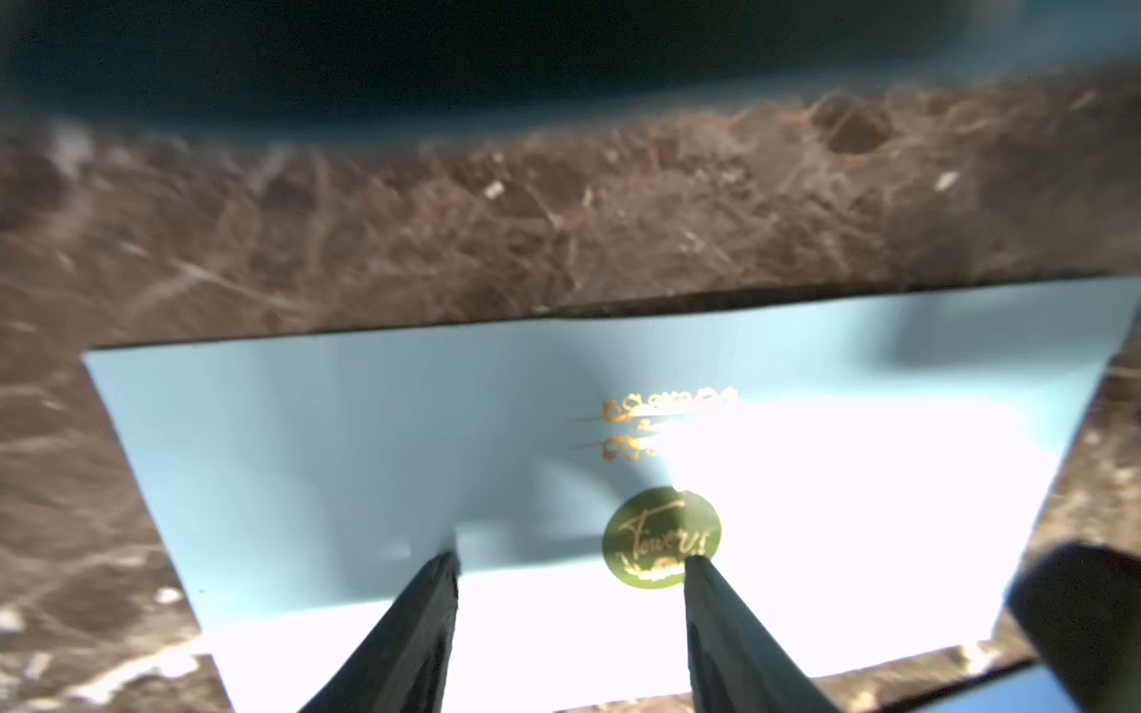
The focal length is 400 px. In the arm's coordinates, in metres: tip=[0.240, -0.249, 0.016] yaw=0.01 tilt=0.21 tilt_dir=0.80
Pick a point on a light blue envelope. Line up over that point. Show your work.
Light blue envelope: pixel (330, 456)
Spot straight below the gripper: (559, 563)
Error right in the picture ≈ -0.047 m
Error up in the picture ≈ 0.032 m
Picture right, in the arm's axes = (cos(yaw), sin(yaw)) = (cos(0.01), sin(0.01)) = (1.000, 0.010)
Picture up, in the arm's axes = (-sin(yaw), cos(yaw)) = (-0.010, 1.000)
Move = error right × picture right + error up × picture up = -0.047 × (1.000, 0.010) + 0.032 × (-0.010, 1.000) = (-0.047, 0.032) m
Target = tip + move = (0.240, -0.249) + (-0.047, 0.032) = (0.193, -0.217) m
Length of the move = √((-0.047)² + 0.032²) = 0.057 m
Lined up before the move (within 0.02 m)? 0.057 ≥ 0.02, so no
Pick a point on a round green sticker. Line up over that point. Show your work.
Round green sticker: pixel (663, 528)
Spot straight below the gripper: (559, 563)
Error right in the picture ≈ 0.026 m
Error up in the picture ≈ 0.007 m
Picture right, in the arm's axes = (cos(yaw), sin(yaw)) = (cos(0.01), sin(0.01)) = (1.000, 0.010)
Picture up, in the arm's axes = (-sin(yaw), cos(yaw)) = (-0.010, 1.000)
Move = error right × picture right + error up × picture up = 0.026 × (1.000, 0.010) + 0.007 × (-0.010, 1.000) = (0.026, 0.007) m
Target = tip + move = (0.240, -0.249) + (0.026, 0.007) = (0.266, -0.242) m
Length of the move = √(0.026² + 0.007²) = 0.027 m
Lined up before the move (within 0.02 m)? 0.027 ≥ 0.02, so no
